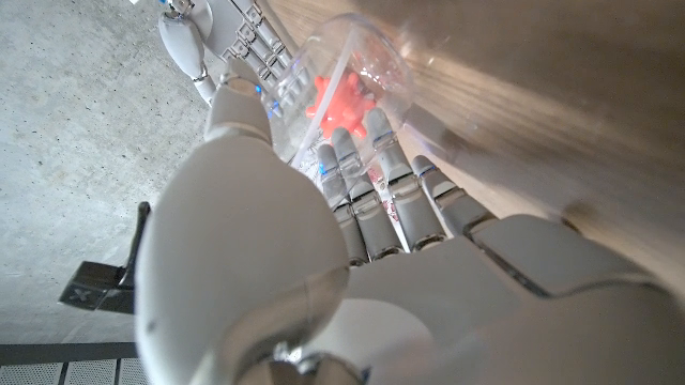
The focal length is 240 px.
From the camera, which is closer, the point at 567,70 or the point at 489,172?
the point at 567,70

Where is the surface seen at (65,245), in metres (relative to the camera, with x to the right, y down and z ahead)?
(-0.997, 0.158, 0.876)

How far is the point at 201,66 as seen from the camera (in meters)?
0.303

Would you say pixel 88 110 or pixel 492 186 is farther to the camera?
pixel 88 110

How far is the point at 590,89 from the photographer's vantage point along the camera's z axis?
6.1 centimetres

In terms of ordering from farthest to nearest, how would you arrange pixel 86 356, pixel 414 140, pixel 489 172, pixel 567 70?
pixel 86 356
pixel 414 140
pixel 489 172
pixel 567 70

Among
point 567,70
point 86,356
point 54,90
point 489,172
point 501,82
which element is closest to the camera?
point 567,70

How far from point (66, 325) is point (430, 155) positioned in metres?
1.675

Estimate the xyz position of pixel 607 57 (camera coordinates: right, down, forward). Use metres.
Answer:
(0.060, -0.029, 0.053)

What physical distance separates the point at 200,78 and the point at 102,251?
1051 millimetres

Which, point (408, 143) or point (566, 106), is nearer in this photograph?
point (566, 106)

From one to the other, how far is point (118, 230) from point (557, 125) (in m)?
1.265

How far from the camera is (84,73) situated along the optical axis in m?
0.638

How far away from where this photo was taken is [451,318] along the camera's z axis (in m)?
0.052

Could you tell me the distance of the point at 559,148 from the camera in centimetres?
8.3

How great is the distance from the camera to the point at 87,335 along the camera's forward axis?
116.5 cm

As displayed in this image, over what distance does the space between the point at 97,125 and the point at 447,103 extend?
98.8cm

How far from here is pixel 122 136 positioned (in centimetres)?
75.7

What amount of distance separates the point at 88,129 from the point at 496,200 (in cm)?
102.9

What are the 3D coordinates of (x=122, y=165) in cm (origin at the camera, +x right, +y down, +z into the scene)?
(-72.5, -10.4, 80.4)

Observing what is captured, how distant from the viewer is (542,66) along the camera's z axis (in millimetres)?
67

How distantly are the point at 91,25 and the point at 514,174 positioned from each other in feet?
3.054

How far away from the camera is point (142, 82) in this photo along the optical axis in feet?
2.305
